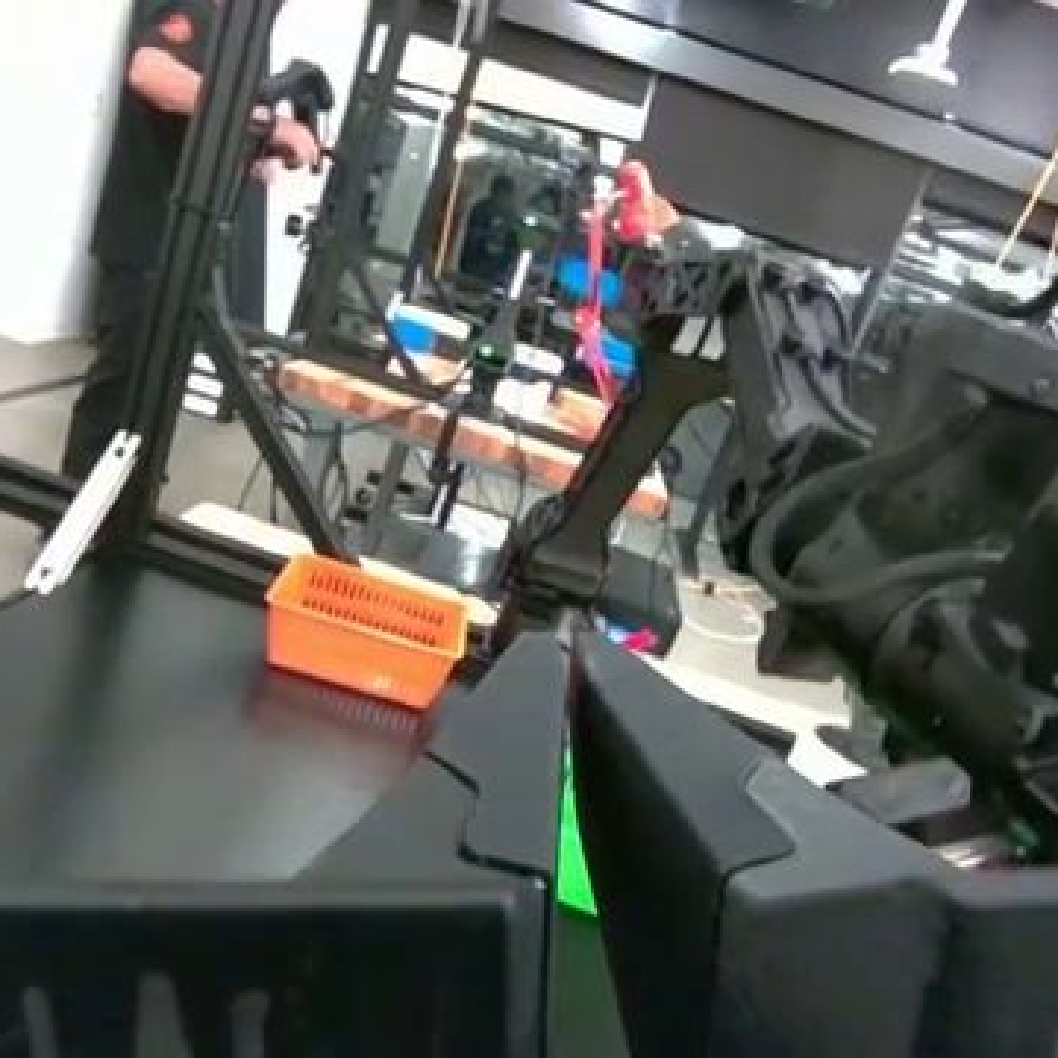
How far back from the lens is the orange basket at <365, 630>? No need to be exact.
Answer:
71 cm
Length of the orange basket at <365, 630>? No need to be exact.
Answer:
15 cm
